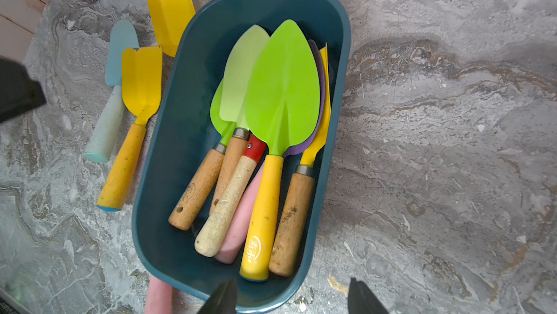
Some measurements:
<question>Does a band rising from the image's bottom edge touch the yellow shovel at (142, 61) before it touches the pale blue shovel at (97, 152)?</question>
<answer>no</answer>
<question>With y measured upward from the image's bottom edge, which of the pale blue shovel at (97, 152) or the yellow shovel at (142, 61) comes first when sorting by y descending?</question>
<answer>the yellow shovel</answer>
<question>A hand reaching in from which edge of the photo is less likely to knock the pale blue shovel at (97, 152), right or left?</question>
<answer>right</answer>
